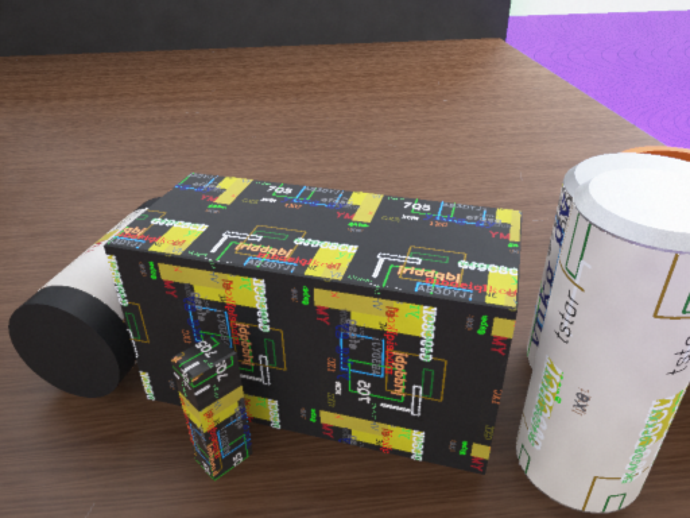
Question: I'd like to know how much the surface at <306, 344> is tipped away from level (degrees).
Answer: 90

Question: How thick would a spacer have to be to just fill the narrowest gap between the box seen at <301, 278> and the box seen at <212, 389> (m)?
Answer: 0.009

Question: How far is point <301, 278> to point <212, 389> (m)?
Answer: 0.057

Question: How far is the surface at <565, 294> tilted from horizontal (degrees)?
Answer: 90

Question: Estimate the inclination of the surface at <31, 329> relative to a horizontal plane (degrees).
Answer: 90

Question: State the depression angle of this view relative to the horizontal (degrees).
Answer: 33

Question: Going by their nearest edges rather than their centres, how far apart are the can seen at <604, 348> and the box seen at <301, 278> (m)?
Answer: 0.012

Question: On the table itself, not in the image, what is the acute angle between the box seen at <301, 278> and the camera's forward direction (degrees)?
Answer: 74

